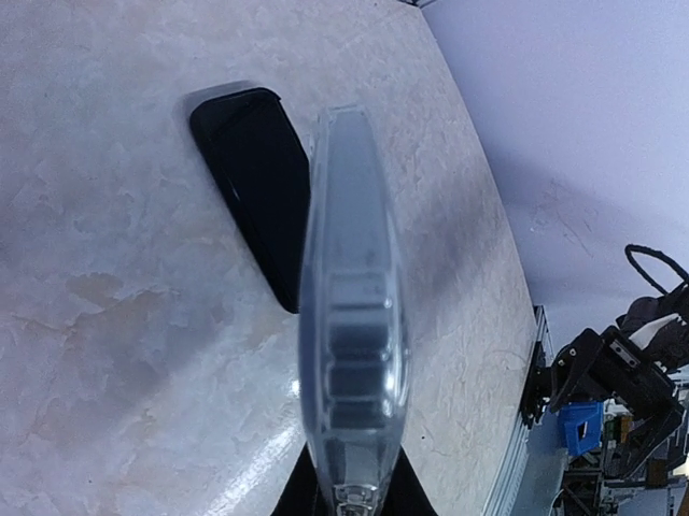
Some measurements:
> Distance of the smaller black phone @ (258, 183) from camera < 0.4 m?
Yep
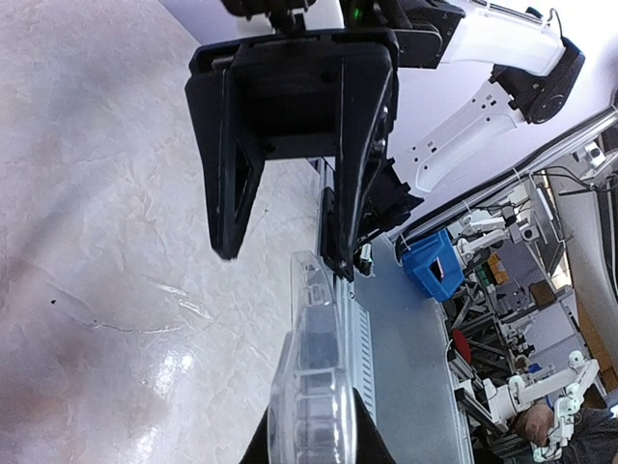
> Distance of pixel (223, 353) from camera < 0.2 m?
Nope
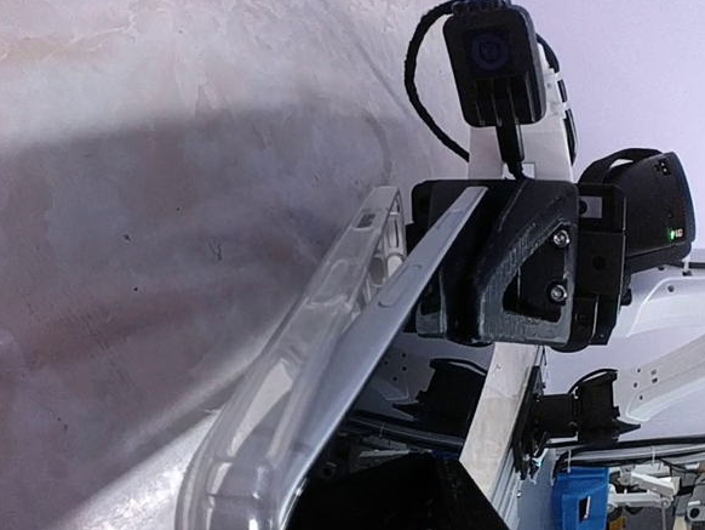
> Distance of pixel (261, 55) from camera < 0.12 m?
Nope
